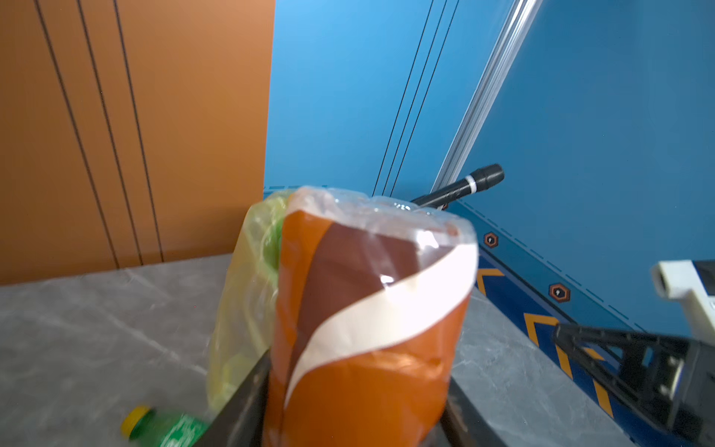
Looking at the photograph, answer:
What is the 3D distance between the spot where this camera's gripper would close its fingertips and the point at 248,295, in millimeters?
159

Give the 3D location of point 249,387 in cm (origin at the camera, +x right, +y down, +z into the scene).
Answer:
(-2.7, 4.3, 6.9)

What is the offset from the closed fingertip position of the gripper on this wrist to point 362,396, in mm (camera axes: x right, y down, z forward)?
(4, -15, -39)

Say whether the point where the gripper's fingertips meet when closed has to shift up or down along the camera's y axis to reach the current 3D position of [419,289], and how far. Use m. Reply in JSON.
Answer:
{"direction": "up", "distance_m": 0.036}

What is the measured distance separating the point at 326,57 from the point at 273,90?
0.12 m

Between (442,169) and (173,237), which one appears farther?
(442,169)

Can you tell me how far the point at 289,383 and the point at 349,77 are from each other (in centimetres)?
56.4

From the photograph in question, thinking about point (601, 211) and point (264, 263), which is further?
point (601, 211)

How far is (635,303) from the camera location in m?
0.51

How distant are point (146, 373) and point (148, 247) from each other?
0.786 feet

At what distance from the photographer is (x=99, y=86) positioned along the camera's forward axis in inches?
14.20

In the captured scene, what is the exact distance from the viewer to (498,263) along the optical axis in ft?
2.42

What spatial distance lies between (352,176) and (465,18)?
0.43 meters

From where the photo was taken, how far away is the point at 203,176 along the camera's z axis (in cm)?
49.0

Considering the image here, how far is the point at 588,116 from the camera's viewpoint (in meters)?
0.55

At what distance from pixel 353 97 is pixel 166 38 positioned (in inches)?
13.14

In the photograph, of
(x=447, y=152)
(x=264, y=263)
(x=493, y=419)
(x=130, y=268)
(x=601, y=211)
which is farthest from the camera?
(x=447, y=152)

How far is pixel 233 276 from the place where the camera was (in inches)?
9.90

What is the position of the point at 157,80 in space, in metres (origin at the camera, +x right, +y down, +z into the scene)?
(-0.293, -0.200, 0.385)

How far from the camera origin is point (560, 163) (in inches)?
23.64

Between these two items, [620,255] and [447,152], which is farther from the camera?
[447,152]

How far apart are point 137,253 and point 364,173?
536 mm

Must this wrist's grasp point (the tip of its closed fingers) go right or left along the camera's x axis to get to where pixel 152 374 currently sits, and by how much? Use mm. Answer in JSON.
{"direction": "left", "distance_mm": 289}

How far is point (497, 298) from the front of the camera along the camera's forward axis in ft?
2.44

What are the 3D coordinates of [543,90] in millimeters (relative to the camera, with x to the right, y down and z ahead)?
(481, -298, 619)

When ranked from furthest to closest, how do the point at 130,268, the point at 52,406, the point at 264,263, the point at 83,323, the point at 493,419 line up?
the point at 130,268 → the point at 493,419 → the point at 83,323 → the point at 52,406 → the point at 264,263

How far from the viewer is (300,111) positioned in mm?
515
